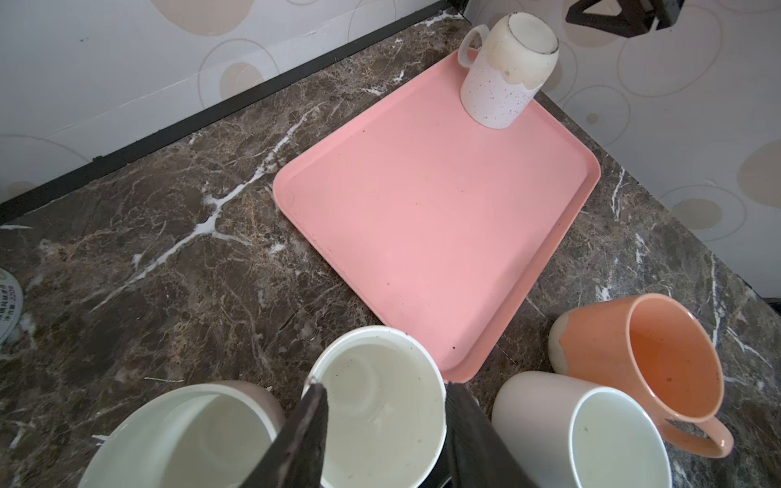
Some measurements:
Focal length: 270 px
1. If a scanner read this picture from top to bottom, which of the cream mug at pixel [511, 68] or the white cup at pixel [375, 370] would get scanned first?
the cream mug
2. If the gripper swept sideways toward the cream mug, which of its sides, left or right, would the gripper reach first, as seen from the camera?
left
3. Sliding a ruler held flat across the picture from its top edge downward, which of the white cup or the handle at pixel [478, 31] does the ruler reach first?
the handle
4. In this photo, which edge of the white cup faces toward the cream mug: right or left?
right
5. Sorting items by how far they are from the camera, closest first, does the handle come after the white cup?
yes
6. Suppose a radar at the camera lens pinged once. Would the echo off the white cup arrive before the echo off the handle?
yes
